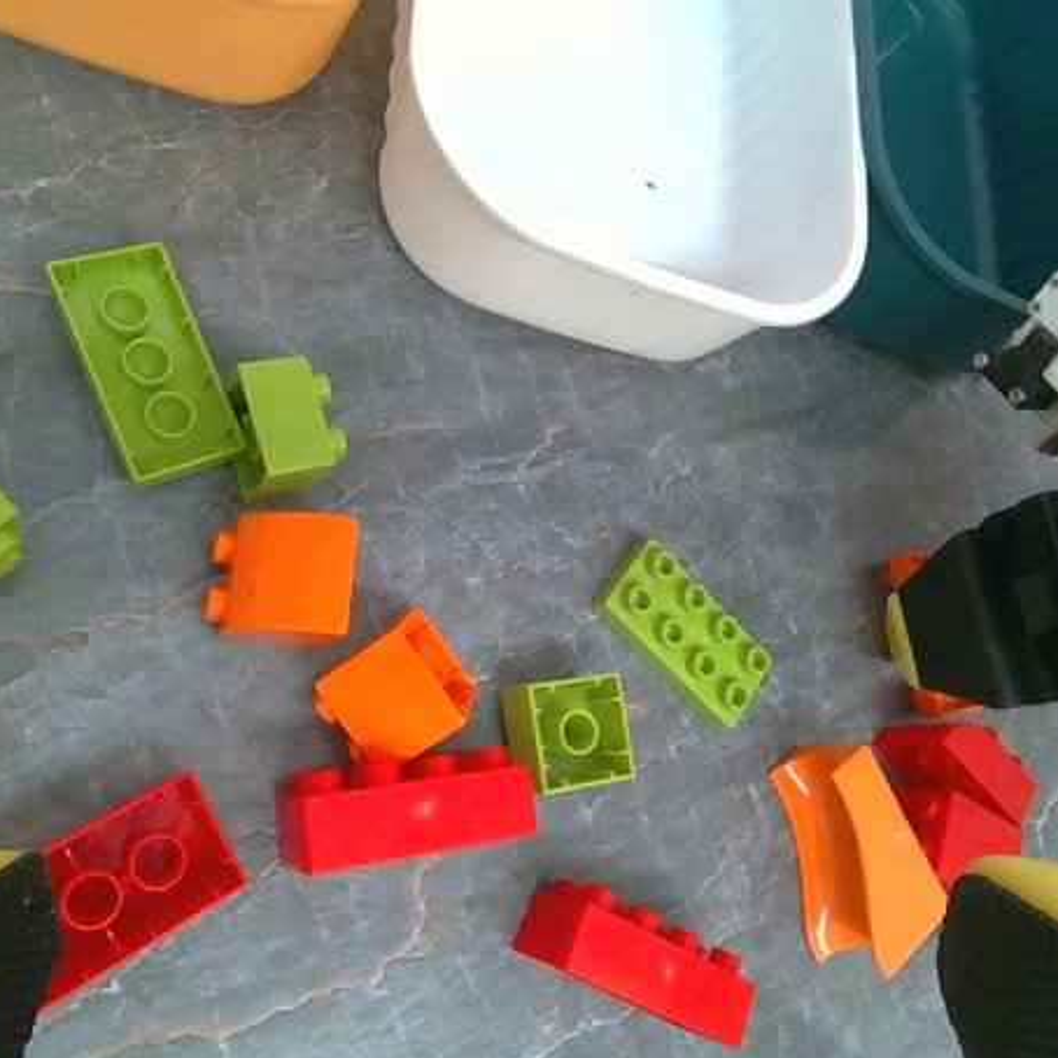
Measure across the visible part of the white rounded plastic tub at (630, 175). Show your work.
Physical size ≈ 16.2 cm
Edges: (381, 180), (863, 180)
Apparent size = 863 - 381 = 482 px
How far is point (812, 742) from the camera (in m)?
0.334
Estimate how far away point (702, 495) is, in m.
0.336
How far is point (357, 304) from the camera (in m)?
0.293
